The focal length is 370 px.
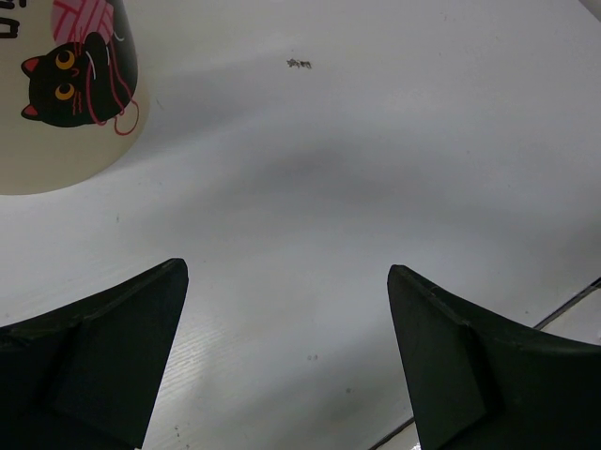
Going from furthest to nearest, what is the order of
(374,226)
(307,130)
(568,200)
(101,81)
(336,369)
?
(568,200), (307,130), (374,226), (336,369), (101,81)

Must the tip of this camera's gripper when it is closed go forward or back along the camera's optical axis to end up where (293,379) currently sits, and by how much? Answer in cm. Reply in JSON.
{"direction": "forward", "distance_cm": 15.3}

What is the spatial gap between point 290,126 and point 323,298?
0.626ft

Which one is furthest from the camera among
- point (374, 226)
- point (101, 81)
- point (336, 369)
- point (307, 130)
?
point (307, 130)

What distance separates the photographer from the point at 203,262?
0.325 metres

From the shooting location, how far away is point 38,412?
0.068m

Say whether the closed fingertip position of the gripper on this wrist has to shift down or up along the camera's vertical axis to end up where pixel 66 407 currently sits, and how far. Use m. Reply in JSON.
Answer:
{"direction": "down", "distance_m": 0.020}

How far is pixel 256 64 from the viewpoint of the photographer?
0.428m

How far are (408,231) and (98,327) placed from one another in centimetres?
33.4

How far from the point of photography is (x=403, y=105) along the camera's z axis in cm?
44.9

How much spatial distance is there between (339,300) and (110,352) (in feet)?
0.853

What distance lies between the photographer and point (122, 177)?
341mm

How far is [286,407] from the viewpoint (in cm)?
29.3

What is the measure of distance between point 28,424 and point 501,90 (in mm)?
583

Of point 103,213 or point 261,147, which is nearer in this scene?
point 103,213

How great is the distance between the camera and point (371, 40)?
1.587 feet

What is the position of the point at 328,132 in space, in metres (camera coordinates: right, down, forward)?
(0.031, -0.106, 0.409)

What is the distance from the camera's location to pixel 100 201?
328 millimetres

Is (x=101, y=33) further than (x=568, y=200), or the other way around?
(x=568, y=200)

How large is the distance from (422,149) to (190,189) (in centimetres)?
26.3

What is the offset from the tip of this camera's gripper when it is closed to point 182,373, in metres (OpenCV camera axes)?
(-0.086, 0.097, 0.138)

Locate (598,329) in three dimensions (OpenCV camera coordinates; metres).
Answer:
(0.303, 0.103, 0.371)

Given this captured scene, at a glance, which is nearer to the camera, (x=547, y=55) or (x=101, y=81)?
(x=101, y=81)

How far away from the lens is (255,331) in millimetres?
311

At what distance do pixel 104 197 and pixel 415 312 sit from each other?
1.012 ft

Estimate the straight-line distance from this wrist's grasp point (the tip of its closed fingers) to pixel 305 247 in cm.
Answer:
20.1

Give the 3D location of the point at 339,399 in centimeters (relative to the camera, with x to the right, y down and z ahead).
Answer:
(3.2, 14.2, 30.3)
